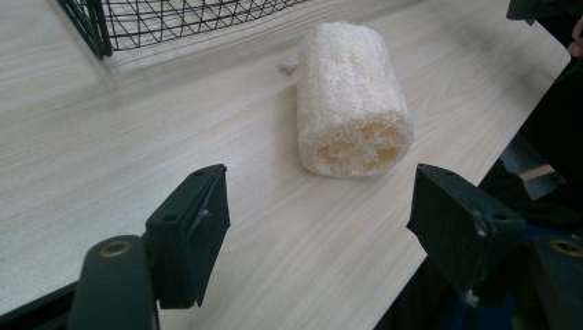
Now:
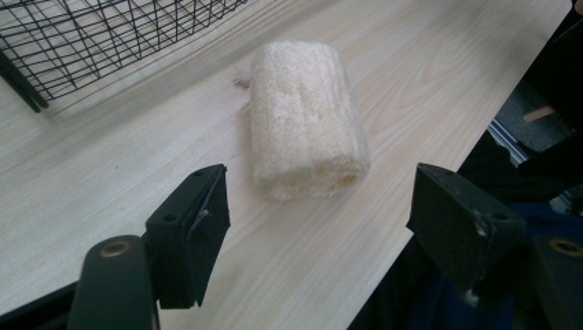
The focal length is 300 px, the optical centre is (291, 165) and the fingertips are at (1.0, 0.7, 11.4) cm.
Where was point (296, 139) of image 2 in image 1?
[349, 96]
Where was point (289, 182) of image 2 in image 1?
[335, 144]
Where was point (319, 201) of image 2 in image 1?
[355, 183]
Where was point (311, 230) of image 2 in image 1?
[346, 210]
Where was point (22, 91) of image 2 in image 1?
[91, 39]
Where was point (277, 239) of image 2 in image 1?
[313, 213]
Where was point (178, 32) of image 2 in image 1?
[233, 20]
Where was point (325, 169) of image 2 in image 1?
[375, 128]
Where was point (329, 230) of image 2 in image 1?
[363, 213]
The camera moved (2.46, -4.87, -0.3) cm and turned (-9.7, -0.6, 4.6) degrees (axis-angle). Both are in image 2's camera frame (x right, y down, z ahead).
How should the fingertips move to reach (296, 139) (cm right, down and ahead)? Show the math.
Same point in image 1: (349, 96)
Lens distortion: small
Corrected for the turn = (349, 96) rotated by (9.7, 0.6, -4.6) degrees = (348, 35)
Parallax in y = 35 - 139 = -104 px
Pixels from centre = 35 - 165 = -130 px
Depth = (focal length * move down - pixels from centre * move ahead) / parallax = (300 * (-4.87) - (-130) * (-0.3)) / (-104) = (-1461 - 39) / (-104) = -1500 / (-104) = 14.4 cm
Right of the camera = (x - centre x) * depth / focal length = (296 - 291) * 14.4 / 300 = 0.2 cm
Down from the camera = (y - centre y) * depth / focal length = (139 - 165) * 14.4 / 300 = -1.2 cm
From the fingertips = (right, down, depth) - fingertips = (0.2, -1.2, 14.4) - (1.0, 0.7, 11.4) = (-0.8, -1.9, 3.0) cm
Would closing now pinch that exact spot? no
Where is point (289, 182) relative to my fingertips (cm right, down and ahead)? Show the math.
Same point in image 1: (335, 144)
Lens distortion: small
Corrected for the turn = (335, 144) rotated by (9.7, 0.6, -4.6) degrees = (336, 88)
Parallax in y = 88 - 182 = -94 px
Pixels from centre = 88 - 165 = -77 px
Depth = (focal length * move down - pixels from centre * move ahead) / parallax = (300 * (-4.87) - (-77) * (-0.3)) / (-94) = (-1461 - 23.1) / (-94) = -1484.1 / (-94) = 15.8 cm
Right of the camera = (x - centre x) * depth / focal length = (289 - 291) * 15.8 / 300 = -0.1 cm
Down from the camera = (y - centre y) * depth / focal length = (182 - 165) * 15.8 / 300 = 0.9 cm
From the fingertips = (right, down, depth) - fingertips = (-0.1, 0.9, 15.8) - (1.0, 0.7, 11.4) = (-1.1, 0.2, 4.4) cm
Would closing now pinch that exact spot? no
